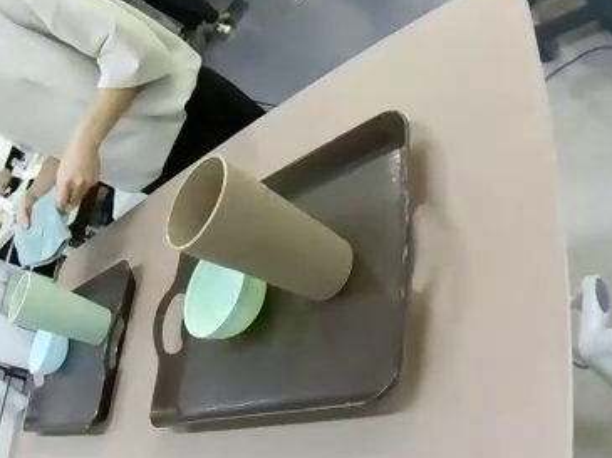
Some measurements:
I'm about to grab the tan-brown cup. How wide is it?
approx. 7.0 cm
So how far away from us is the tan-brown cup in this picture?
approx. 47.0 cm
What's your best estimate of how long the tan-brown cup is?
approx. 17.1 cm
